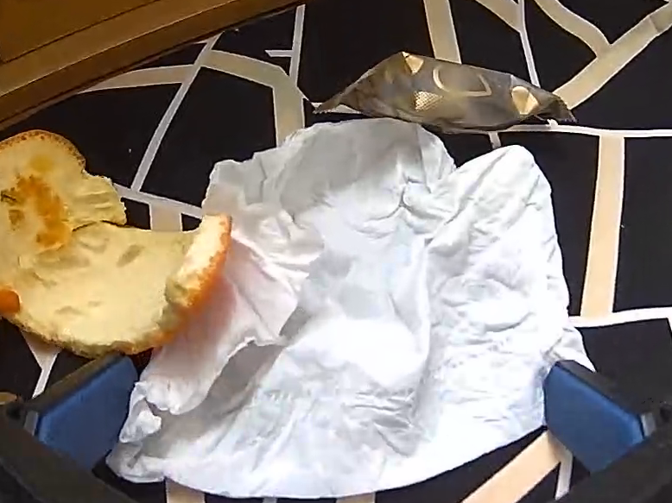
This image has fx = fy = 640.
**To slide the dark foil wrapper until it touches the orange peel, which way, right or left, must the dark foil wrapper be pushed as seen in the image?**
left

**Which side of the dark foil wrapper, right or left as the camera sees it, would you poke so that it slides closer to the orange peel?**
right

